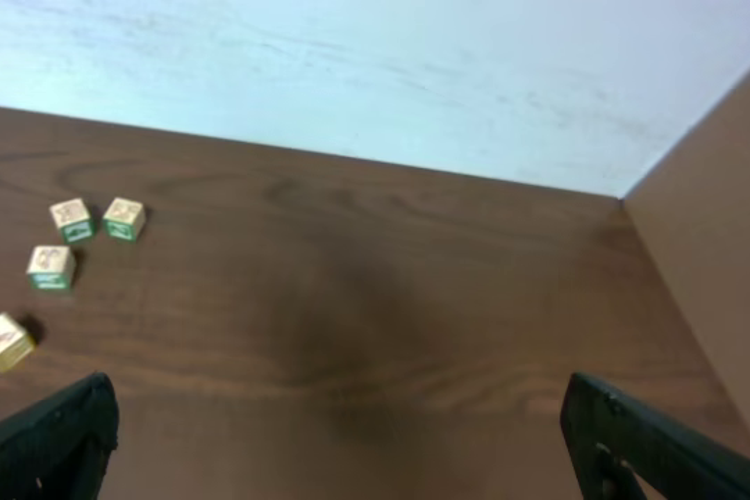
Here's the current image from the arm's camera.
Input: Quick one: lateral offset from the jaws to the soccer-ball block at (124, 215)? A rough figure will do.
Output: left by 0.22m
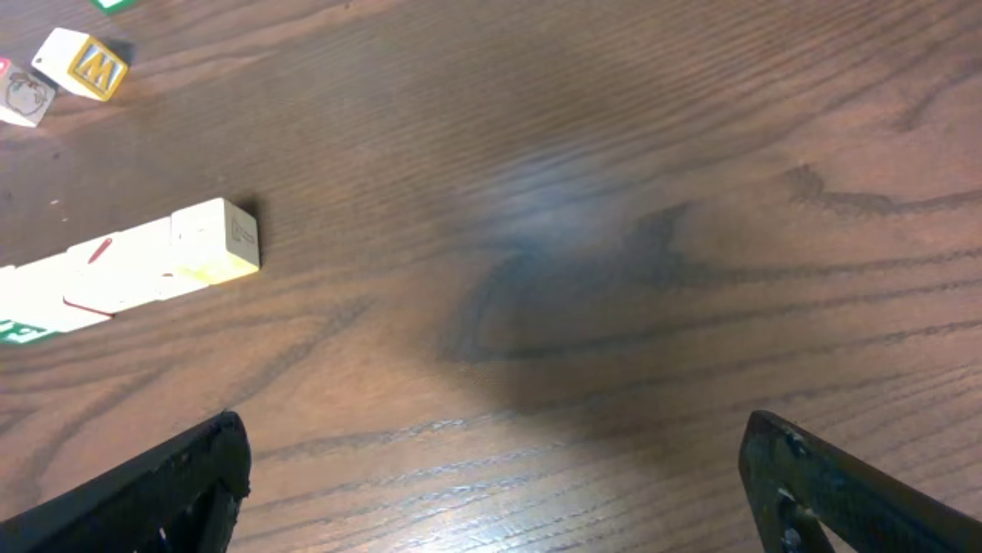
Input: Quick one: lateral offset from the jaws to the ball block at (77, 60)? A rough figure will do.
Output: left by 0.25m
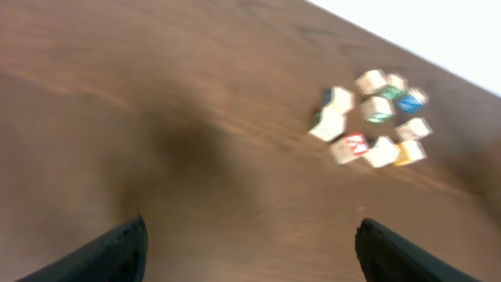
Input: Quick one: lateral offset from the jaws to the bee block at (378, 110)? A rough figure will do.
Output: right by 0.20m
